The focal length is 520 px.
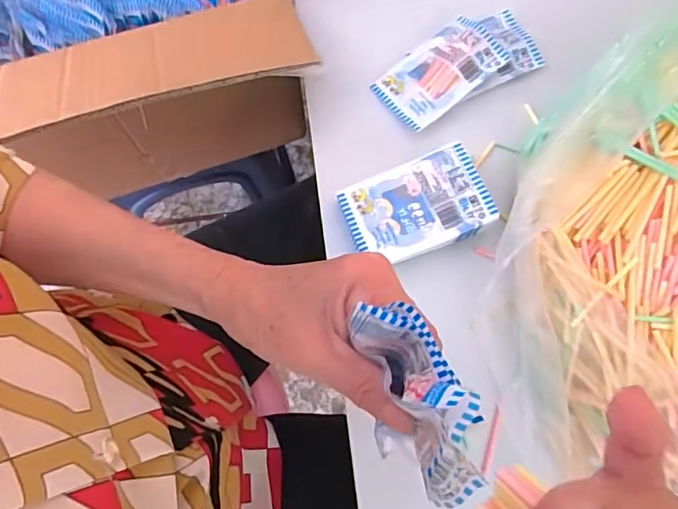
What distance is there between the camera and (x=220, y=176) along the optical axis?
0.80 m

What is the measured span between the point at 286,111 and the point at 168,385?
0.39 metres

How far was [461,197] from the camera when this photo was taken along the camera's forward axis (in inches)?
15.42

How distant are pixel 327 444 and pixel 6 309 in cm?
39.5

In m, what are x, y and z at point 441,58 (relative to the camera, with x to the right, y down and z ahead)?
(0.088, -0.169, 0.447)

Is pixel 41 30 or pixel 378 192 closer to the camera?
pixel 378 192

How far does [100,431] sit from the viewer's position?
0.25 meters

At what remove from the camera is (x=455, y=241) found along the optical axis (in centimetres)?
39.8

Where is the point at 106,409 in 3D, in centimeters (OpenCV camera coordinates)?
(-11.6, 7.7, 25.9)

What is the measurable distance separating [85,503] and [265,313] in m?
0.11

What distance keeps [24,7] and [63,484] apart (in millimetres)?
560

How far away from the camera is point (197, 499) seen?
33.4 centimetres

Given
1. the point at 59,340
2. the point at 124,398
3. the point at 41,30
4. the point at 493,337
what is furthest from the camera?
the point at 41,30

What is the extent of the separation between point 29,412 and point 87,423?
2.8 cm

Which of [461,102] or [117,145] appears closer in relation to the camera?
[461,102]

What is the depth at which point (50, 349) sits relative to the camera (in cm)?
24.3

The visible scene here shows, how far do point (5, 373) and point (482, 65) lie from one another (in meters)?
0.40

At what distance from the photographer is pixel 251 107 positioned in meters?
0.62

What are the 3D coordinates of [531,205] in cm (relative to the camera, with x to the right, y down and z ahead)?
(12.3, -3.1, 33.1)

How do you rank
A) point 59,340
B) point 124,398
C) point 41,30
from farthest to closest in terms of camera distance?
point 41,30
point 124,398
point 59,340

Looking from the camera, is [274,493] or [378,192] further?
[274,493]

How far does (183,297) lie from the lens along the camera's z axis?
282 mm

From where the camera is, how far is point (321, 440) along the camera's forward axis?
0.56 metres
